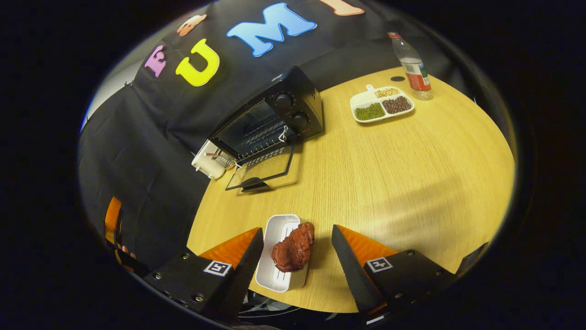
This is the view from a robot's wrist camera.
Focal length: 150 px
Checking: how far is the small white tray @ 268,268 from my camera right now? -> 0.196 metres
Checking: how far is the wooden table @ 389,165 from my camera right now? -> 0.209 metres
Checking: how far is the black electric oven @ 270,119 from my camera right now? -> 0.515 metres
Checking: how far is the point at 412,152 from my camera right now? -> 0.190 metres
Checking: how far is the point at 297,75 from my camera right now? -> 0.332 metres
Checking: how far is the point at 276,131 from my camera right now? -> 0.466 metres
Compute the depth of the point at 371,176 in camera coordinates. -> 0.221 metres
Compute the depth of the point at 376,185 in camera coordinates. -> 0.206 metres
